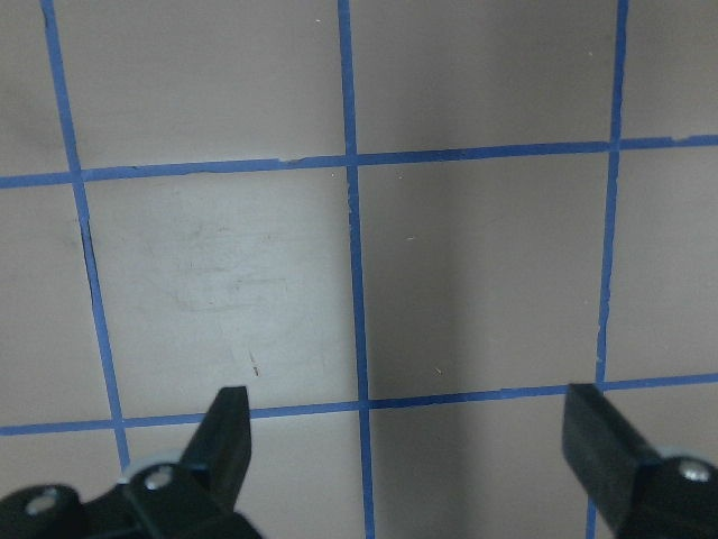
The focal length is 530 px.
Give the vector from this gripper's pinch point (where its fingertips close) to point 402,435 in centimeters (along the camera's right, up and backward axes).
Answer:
(2.3, -13.2, -37.5)

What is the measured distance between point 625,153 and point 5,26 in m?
0.541

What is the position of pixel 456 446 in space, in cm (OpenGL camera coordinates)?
(9.1, -18.4, -54.1)

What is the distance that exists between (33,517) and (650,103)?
52.6 cm

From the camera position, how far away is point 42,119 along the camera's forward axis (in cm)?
44.3

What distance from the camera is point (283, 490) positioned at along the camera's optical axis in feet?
1.775

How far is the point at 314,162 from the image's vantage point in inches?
18.31

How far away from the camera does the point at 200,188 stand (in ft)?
1.523

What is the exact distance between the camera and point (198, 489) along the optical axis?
9.7 centimetres

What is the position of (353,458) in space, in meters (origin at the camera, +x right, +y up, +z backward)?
(-0.015, -0.196, -0.538)

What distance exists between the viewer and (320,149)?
0.462 m

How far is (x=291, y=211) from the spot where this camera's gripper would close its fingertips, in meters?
0.337

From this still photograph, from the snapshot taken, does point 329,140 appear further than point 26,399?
No

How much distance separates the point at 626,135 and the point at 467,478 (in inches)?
14.72

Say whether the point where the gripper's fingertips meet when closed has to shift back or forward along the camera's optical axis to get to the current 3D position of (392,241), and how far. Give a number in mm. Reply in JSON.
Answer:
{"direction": "forward", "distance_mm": 327}

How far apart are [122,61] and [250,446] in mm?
403

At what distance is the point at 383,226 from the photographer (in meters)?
0.482

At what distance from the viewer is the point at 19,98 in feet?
1.435

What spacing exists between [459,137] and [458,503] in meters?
0.378

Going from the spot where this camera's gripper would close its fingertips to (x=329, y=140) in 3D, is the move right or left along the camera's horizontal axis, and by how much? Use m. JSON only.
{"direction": "left", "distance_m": 0.046}

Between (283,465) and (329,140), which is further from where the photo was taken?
(283,465)

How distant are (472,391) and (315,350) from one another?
16.3cm

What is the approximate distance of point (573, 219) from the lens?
49.1 centimetres

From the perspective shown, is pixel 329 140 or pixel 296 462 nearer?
pixel 329 140

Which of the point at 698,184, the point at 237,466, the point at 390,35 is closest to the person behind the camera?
the point at 237,466

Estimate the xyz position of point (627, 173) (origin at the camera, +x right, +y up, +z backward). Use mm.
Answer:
(239, 87, -484)

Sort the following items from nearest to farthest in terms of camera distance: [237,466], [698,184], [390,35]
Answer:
[237,466] → [390,35] → [698,184]
